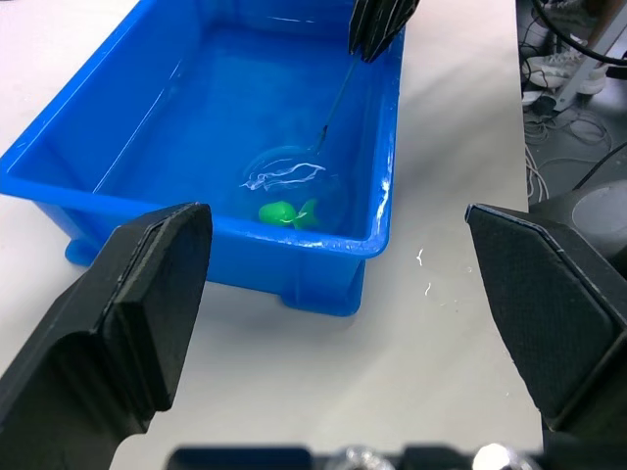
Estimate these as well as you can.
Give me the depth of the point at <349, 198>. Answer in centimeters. 24.9 cm
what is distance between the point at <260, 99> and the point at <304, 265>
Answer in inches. 6.5 in
